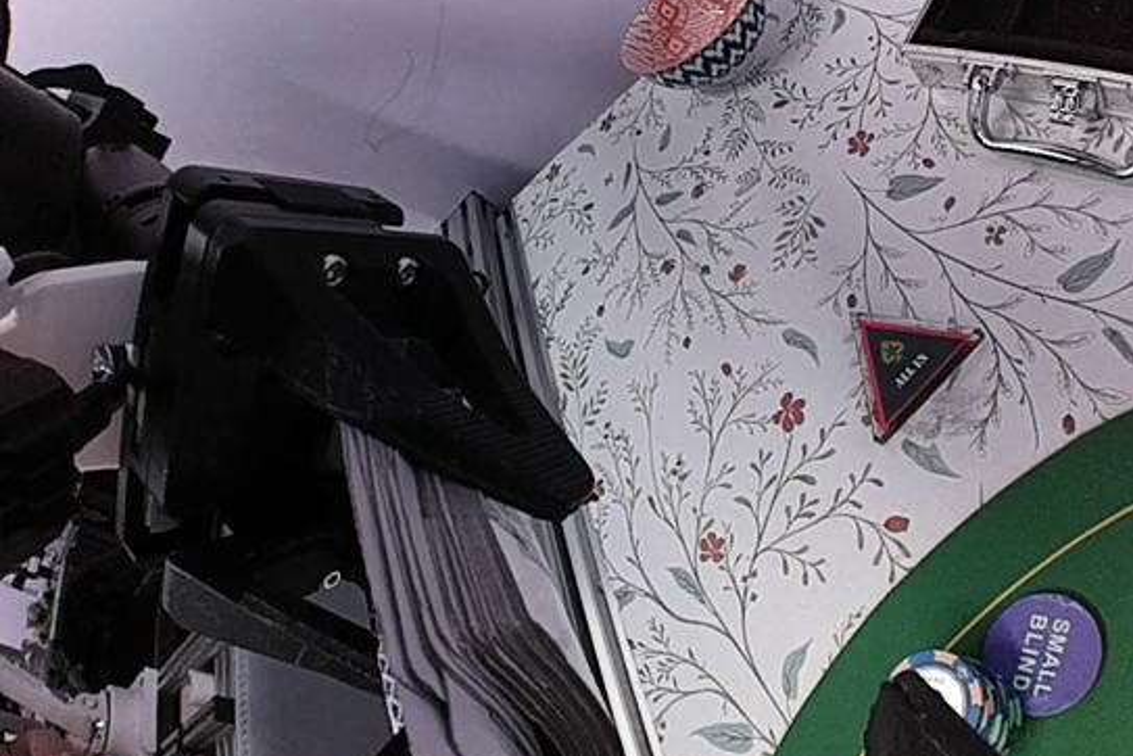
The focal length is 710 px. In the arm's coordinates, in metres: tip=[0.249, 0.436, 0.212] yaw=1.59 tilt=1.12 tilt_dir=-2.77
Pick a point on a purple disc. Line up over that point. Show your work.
Purple disc: at (1046, 644)
Spot straight below the gripper: (680, 713)
Gap right in the picture: about 0.026 m
Gap up in the picture: about 0.018 m
Picture right, in the arm's axes = (cos(yaw), sin(yaw)) = (cos(1.59), sin(1.59)) = (-0.019, 1.000)
Picture up, in the arm's axes = (-sin(yaw), cos(yaw)) = (-1.000, -0.019)
Move = gap right * picture right + gap up * picture up = 0.026 * (-0.019, 1.000) + 0.018 * (-1.000, -0.019) = (-0.018, 0.026) m
New position = tip + move = (0.249, 0.436) + (-0.018, 0.026) = (0.231, 0.462) m
Length of the move = sqrt((-0.018)^2 + 0.026^2) = 0.032 m
Lined up already (within 0.02 m)? 0.032 >= 0.02, so no
